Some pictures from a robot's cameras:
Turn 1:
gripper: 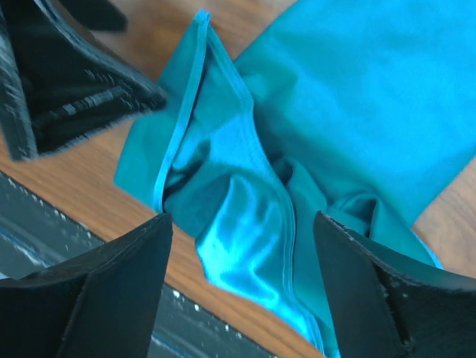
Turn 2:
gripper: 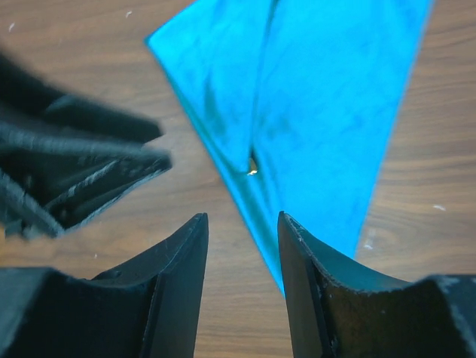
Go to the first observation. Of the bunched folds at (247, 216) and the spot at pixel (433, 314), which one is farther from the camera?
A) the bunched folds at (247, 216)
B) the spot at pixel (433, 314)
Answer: A
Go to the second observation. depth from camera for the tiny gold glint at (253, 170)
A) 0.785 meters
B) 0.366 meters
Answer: B
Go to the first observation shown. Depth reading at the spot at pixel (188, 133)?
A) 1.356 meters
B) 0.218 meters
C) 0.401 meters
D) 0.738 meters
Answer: B
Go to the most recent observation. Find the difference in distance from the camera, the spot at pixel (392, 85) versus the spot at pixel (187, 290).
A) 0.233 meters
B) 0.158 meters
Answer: A
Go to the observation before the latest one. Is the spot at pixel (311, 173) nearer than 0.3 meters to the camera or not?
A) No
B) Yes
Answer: B
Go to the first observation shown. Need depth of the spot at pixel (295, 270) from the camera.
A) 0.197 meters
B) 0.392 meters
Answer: A
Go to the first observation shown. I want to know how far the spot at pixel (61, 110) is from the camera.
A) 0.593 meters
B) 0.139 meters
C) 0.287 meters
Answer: B
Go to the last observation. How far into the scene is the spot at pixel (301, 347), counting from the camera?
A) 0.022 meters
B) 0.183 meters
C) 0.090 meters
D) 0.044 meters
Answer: C
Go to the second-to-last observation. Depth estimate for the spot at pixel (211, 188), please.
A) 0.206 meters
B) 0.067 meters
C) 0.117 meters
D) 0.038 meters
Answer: A
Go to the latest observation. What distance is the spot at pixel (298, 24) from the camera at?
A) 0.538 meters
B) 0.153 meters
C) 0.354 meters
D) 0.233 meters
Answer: C
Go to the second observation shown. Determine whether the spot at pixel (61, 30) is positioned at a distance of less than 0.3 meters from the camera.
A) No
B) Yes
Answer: A
